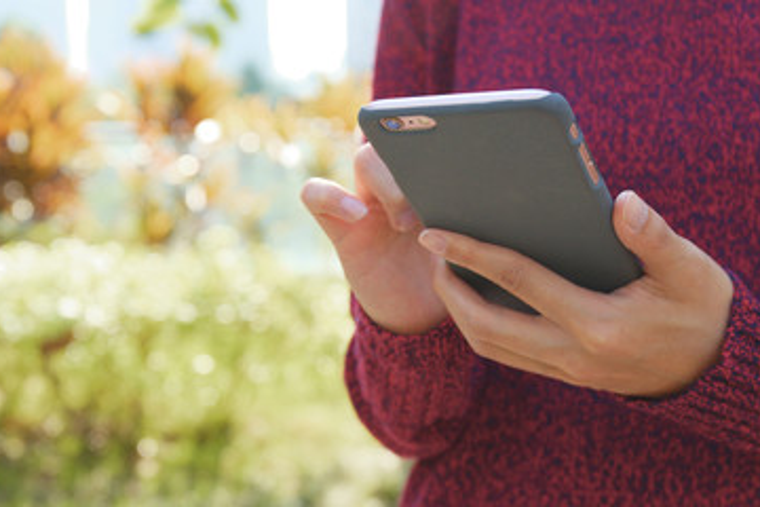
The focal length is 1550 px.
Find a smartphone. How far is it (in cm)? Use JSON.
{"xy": [505, 180], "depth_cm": 57.6}
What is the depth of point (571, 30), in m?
0.694
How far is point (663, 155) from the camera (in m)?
0.666
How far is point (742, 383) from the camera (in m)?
0.594
